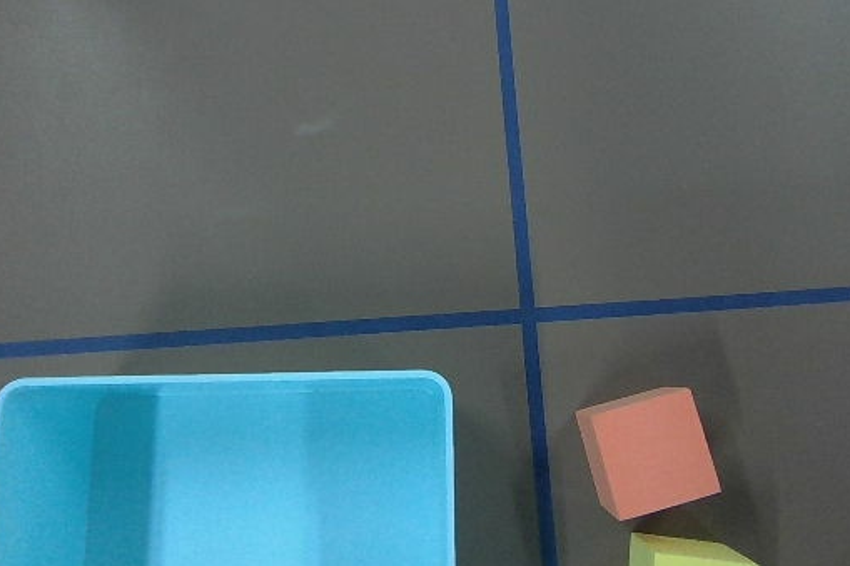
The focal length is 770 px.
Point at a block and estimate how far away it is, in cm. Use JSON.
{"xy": [647, 444], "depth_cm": 45.5}
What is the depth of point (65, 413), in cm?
48.0
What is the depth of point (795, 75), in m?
0.573
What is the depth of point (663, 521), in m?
0.502
